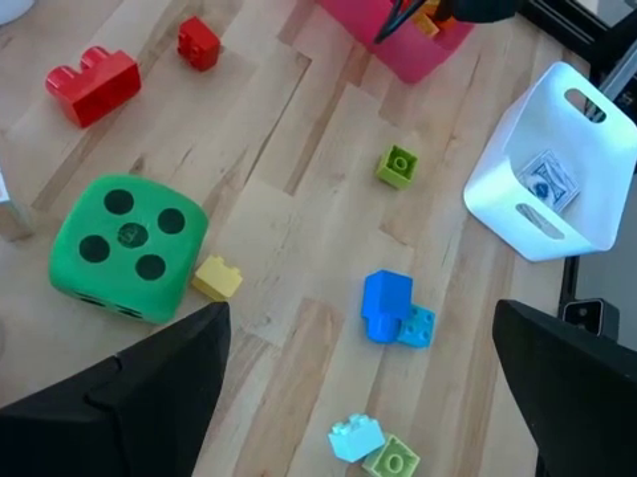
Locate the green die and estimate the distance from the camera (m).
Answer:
(128, 249), 0.261 m

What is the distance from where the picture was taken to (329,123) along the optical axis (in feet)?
1.432

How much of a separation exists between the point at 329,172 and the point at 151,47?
7.83 inches

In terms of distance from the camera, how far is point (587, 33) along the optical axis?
0.630 m

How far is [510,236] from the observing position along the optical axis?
45.5 cm

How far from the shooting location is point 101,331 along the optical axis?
313 millimetres

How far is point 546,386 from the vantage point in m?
0.085

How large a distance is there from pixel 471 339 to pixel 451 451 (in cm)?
10.4

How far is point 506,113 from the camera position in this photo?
52.0 centimetres

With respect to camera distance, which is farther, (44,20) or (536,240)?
(536,240)

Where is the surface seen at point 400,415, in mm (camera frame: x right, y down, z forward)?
(71, 154, 370)

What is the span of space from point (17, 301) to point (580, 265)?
0.565m

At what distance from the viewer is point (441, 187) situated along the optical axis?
1.513ft

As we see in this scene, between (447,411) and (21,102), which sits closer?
(21,102)

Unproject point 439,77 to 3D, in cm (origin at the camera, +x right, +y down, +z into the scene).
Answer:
(14.6, -19.3, 51.2)

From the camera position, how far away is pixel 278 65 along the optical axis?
17.15 inches

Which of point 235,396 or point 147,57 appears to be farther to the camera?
point 147,57

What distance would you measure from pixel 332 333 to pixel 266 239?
10.0 centimetres
